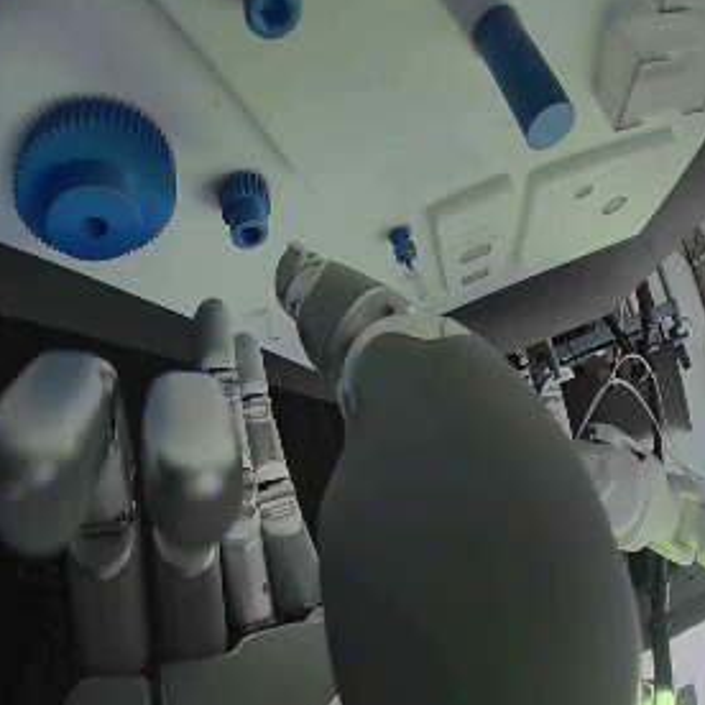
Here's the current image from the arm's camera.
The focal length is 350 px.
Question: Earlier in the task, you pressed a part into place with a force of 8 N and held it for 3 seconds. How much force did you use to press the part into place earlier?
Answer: 8 N

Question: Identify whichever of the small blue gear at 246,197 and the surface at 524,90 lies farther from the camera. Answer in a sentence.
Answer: Out of the small blue gear at 246,197 and the surface at 524,90, the one further from the camera is the small blue gear at 246,197.

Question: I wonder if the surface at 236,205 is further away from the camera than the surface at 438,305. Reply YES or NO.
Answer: NO.

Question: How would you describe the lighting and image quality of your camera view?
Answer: The view is dim and slightly soft, with muted colours and a brighter patch at the lower right.

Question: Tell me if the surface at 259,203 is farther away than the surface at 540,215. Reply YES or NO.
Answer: NO.

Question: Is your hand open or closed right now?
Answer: Open, holding nothing

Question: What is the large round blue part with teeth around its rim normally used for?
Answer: Transmitting rotation in a machine

